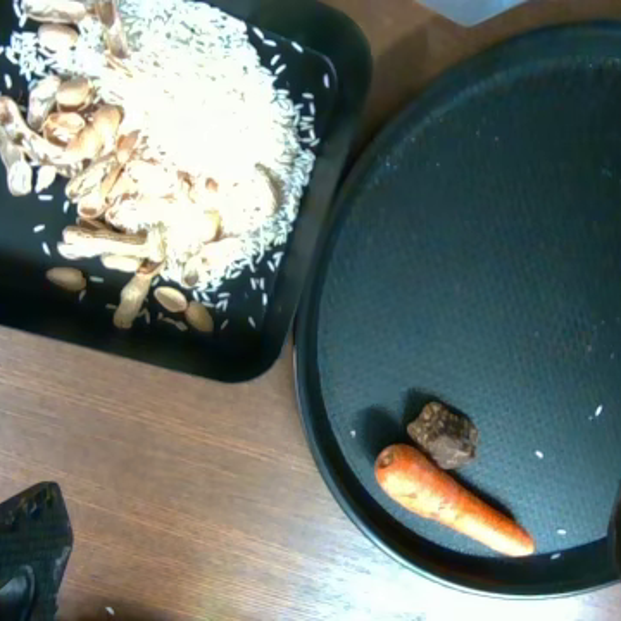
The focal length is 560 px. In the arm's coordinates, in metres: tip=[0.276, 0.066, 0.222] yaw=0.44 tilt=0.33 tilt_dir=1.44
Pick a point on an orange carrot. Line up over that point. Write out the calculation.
Orange carrot: pixel (414, 482)
Spot straight below the gripper: (269, 296)
Error right in the picture: about 0.085 m
Error up in the picture: about -0.111 m
Picture right, in the arm's axes = (cos(yaw), sin(yaw)) = (cos(0.44), sin(0.44)) = (0.905, 0.426)
Picture up, in the arm's axes = (-sin(yaw), cos(yaw)) = (-0.426, 0.905)
Move = error right * picture right + error up * picture up = 0.085 * (0.905, 0.426) + (-0.111) * (-0.426, 0.905) = (0.124, -0.064) m
New position = tip + move = (0.276, 0.066) + (0.124, -0.064) = (0.400, 0.002) m
Length of the move = sqrt(0.124^2 + (-0.064)^2) = 0.140 m
Lined up before moving (within 0.02 m)? 0.140 >= 0.02, so no
